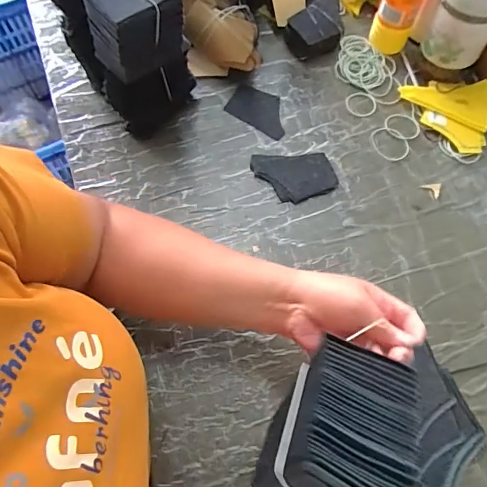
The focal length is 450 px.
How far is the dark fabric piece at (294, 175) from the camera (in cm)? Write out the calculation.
Opposite edges: (254, 175), (335, 173)
Physical size: about 10.3 cm
Size in pixels = sqrt((335 - 254)^2 + (175 - 173)^2) = 81 px
Depth = focal length * physical size / size in pixels = 450 * 10.3 / 81 = 57.2 cm
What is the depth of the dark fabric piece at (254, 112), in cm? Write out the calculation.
Opposite edges: (228, 101), (284, 133)
Physical size: about 9.1 cm
Size in pixels = sqrt((284 - 228)^2 + (133 - 101)^2) = 64 px
Depth = focal length * physical size / size in pixels = 450 * 9.1 / 64 = 64.0 cm
